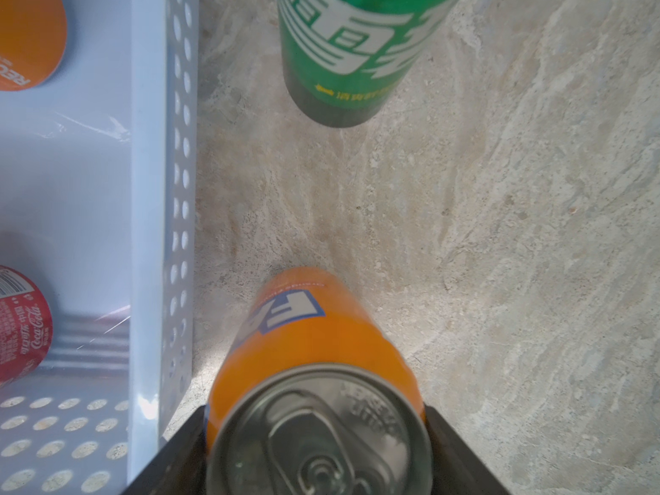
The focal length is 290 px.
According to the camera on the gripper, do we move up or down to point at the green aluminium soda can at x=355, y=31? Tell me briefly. Up, in the image.
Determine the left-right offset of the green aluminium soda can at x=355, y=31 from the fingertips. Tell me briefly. 0.012 meters right, more or less.
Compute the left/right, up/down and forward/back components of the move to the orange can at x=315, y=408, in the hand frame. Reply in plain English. 0.000 meters right, 0.029 meters up and 0.019 meters back to reach the orange can at x=315, y=408.
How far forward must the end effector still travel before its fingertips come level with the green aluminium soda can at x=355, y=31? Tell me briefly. 0.042 meters or so.
